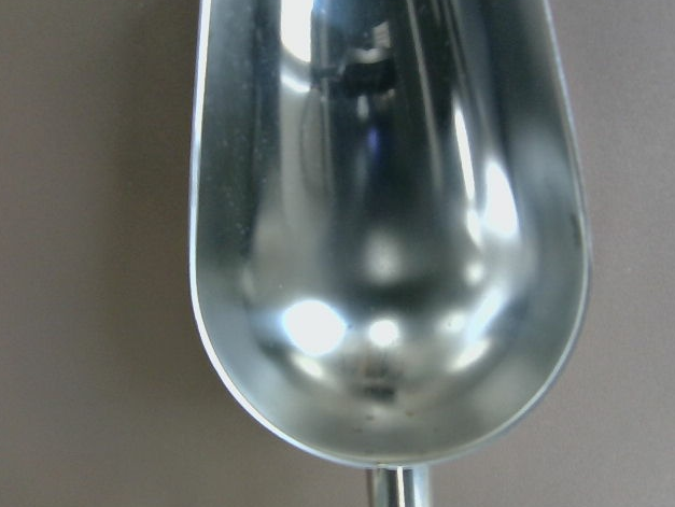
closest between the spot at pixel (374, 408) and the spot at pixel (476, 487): The spot at pixel (374, 408)
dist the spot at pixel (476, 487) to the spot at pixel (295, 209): 5 inches
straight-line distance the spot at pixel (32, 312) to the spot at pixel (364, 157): 5 inches
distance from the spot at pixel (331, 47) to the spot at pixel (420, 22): 1 inch
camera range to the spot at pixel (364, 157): 6 inches
